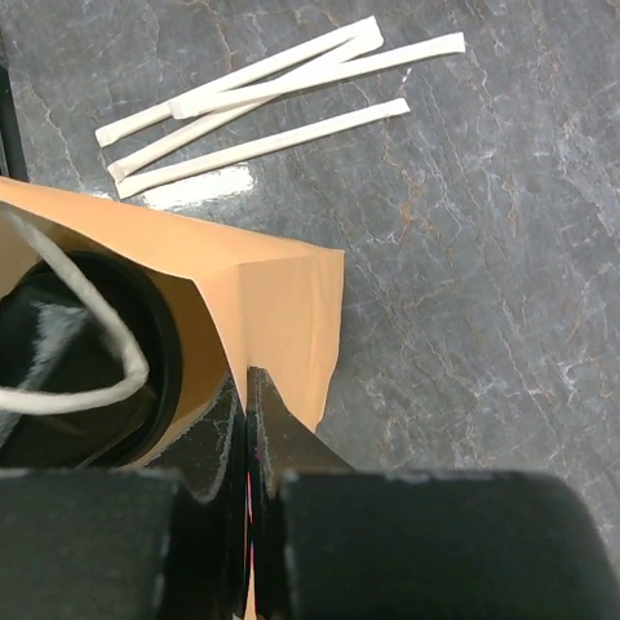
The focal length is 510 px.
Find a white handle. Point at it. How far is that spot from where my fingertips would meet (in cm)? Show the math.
Where the fingertips would meet: pixel (248, 382), depth ≈ 14.9 cm
White handle: pixel (186, 106), depth ≈ 40.2 cm
Forward = object depth - fingertip depth = 40.2 - 14.9 = 25.3 cm
Right of the fingertips ≈ -5.2 cm
Down from the fingertips ≈ -18.4 cm
Distance = sqrt(forward^2 + right^2 + down^2) = sqrt(25.3^2 + (-5.2)^2 + (-18.4)^2) = 31.7 cm
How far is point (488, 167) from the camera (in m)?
0.402
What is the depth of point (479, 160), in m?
0.402
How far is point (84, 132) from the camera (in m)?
0.412
